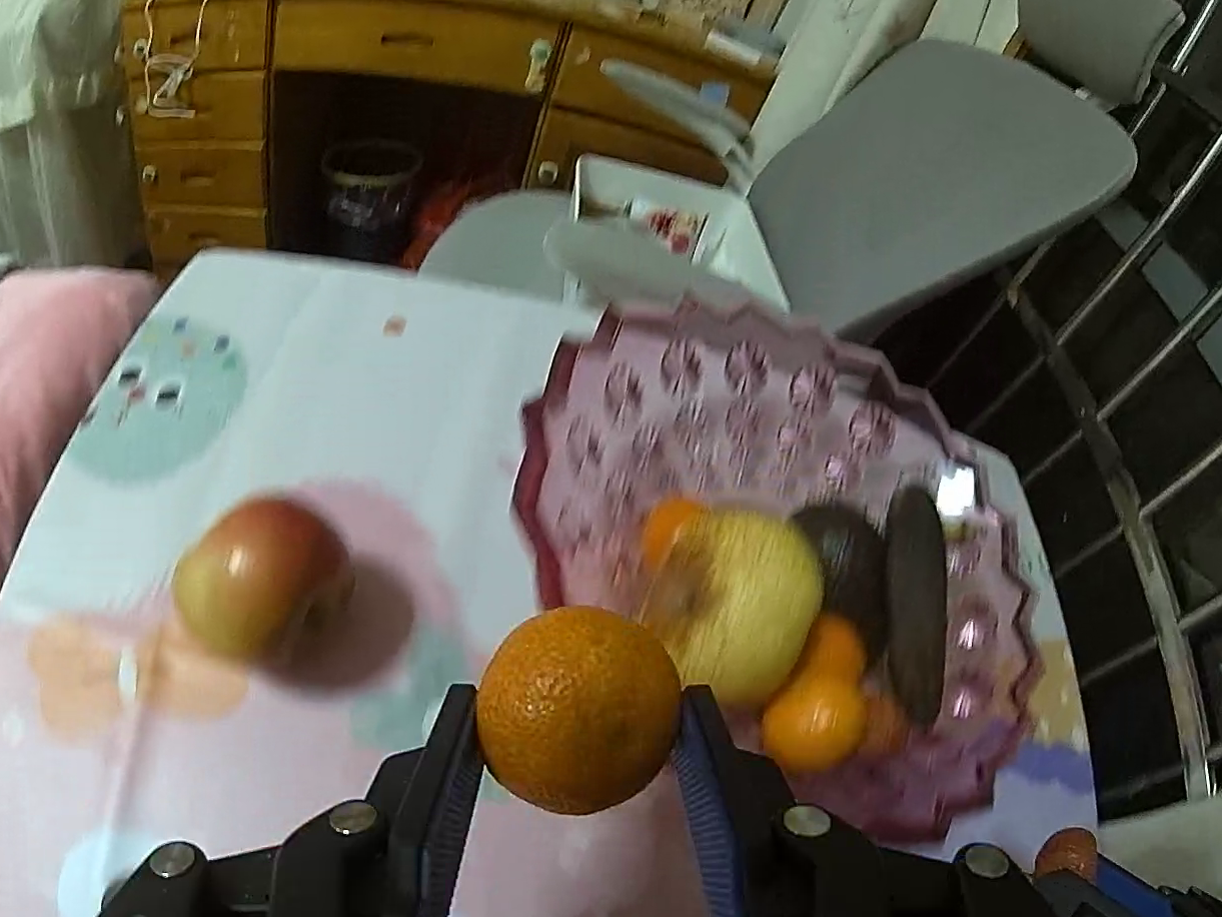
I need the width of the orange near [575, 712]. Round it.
4 cm
